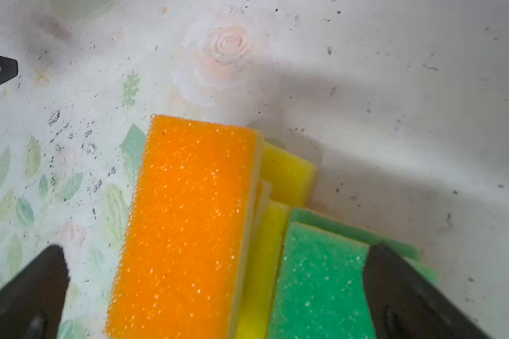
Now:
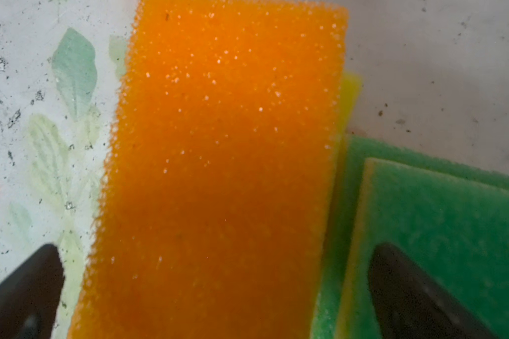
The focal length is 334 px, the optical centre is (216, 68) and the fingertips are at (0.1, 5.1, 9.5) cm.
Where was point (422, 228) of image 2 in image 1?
[312, 270]
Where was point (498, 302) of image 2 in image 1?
[361, 325]
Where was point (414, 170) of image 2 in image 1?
[316, 231]
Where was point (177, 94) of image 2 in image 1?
[165, 177]
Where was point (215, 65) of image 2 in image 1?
[185, 161]
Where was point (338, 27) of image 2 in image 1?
[248, 141]
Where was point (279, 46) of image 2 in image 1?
[217, 150]
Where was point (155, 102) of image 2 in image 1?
[154, 181]
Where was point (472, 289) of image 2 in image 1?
[344, 315]
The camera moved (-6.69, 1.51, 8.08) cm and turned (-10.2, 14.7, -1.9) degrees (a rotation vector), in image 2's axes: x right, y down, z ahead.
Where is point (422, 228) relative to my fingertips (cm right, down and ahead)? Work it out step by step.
Same point in image 1: (312, 270)
Lens distortion: small
Without the rotation = (312, 270) rotated by (10.2, -14.7, 1.9) degrees = (215, 192)
Shift in x = 215 - 422 = -207 px
Pixels from centre = 215 - 216 = -1 px
Depth = (focal length * move right - pixels from centre * move ahead) / shift = (334 * (-6.69) - (-1) * 8.08) / (-207) = (-2234.46 - (-8.08)) / (-207) = -2226.38 / (-207) = 10.8 cm
Right of the camera: about 6.7 cm
Down from the camera: about 4.8 cm
From the fingertips = (right, down, depth) - fingertips = (6.7, 4.8, 10.8) - (0.1, 5.1, 9.5) = (6.6, -0.3, 1.3) cm
Is that point where the fingertips would close? no
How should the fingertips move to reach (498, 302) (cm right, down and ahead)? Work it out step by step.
Same point in image 1: (361, 325)
Lens distortion: small
Without the rotation = (361, 325) rotated by (10.2, -14.7, 1.9) degrees = (252, 231)
Shift in x = 252 - 498 = -246 px
Pixels from centre = 252 - 216 = 36 px
Depth = (focal length * move right - pixels from centre * move ahead) / shift = (334 * (-6.69) - 36 * 8.08) / (-246) = (-2234.46 - 290.88) / (-246) = -2525.34 / (-246) = 10.3 cm
Right of the camera: about 8.8 cm
Down from the camera: about 6.8 cm
From the fingertips = (right, down, depth) - fingertips = (8.8, 6.8, 10.3) - (0.1, 5.1, 9.5) = (8.7, 1.7, 0.8) cm
Is that point where the fingertips would close? no
